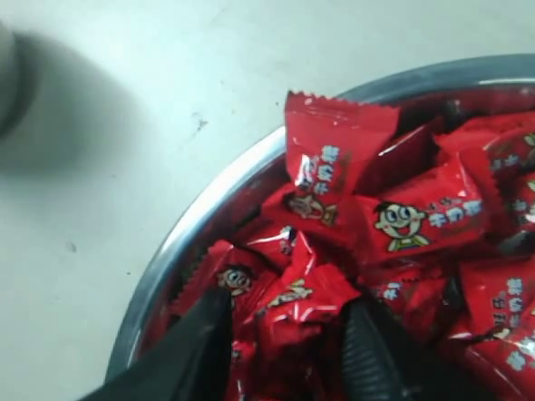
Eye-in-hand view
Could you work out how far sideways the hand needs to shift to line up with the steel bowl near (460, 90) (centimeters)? right 4.8
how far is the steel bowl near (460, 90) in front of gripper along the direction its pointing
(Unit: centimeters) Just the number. 2.4
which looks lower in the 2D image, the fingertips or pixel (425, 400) pixel (425, 400)
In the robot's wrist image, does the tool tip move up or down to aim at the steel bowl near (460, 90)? up
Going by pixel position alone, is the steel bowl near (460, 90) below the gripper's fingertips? no
